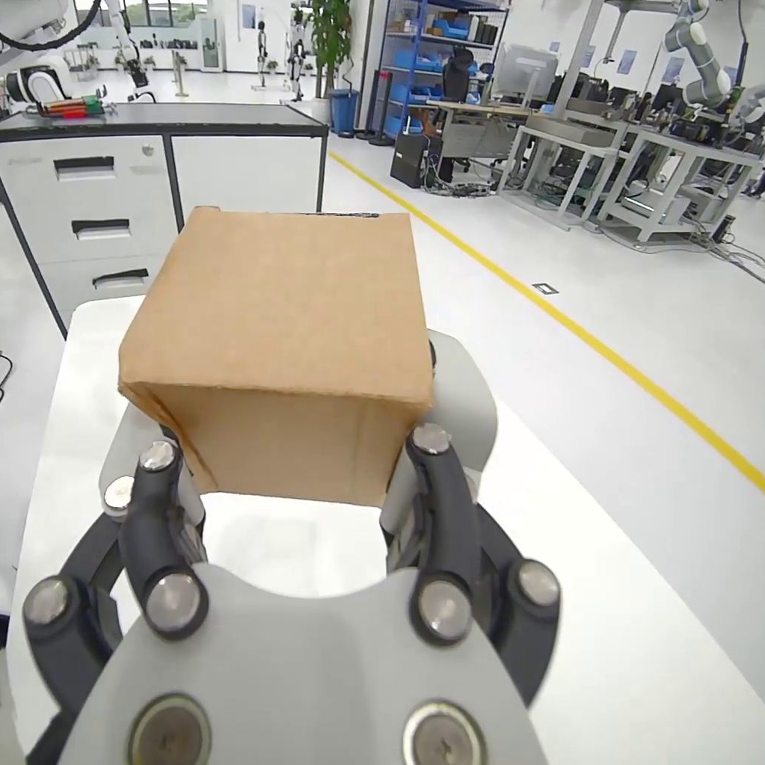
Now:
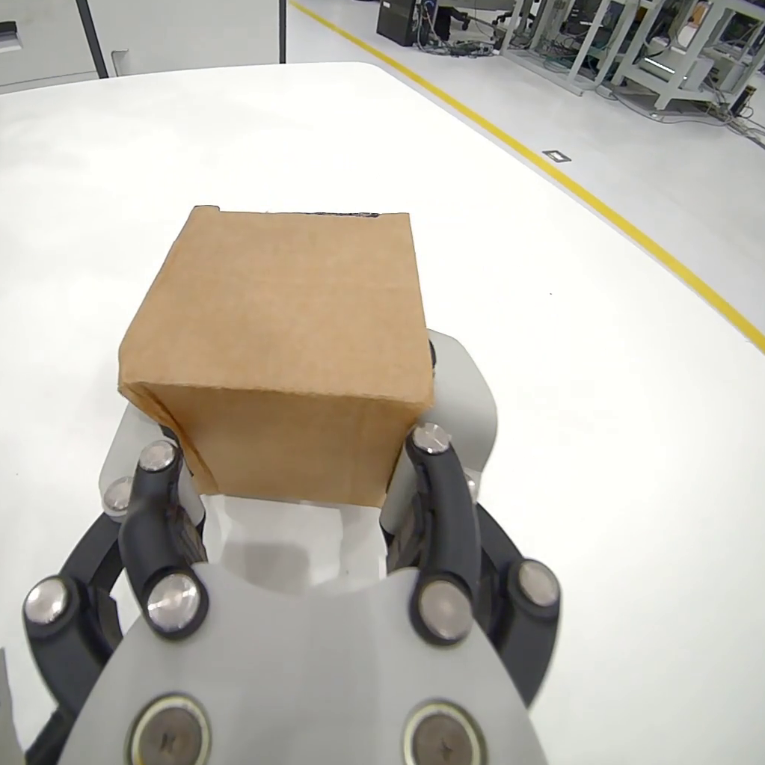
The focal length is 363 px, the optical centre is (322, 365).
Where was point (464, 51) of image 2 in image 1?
[464, 192]
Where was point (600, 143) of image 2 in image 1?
[585, 275]
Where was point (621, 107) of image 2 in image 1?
[605, 240]
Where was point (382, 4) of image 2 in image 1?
[395, 153]
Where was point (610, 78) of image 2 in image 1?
[596, 214]
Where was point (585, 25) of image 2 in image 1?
[572, 170]
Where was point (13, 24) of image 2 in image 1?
[127, 221]
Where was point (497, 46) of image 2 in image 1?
[494, 188]
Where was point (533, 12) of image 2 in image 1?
[526, 156]
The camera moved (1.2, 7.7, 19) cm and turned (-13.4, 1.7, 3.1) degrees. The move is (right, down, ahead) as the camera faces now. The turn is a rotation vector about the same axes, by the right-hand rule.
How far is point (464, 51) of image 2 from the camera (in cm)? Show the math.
Match in image 1: (464, 192)
Lens distortion: too large to triangulate
Estimated depth ≈ 290.6 cm
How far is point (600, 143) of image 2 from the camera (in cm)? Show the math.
Match in image 1: (585, 275)
Lens distortion: too large to triangulate
Estimated depth ≈ 202.1 cm
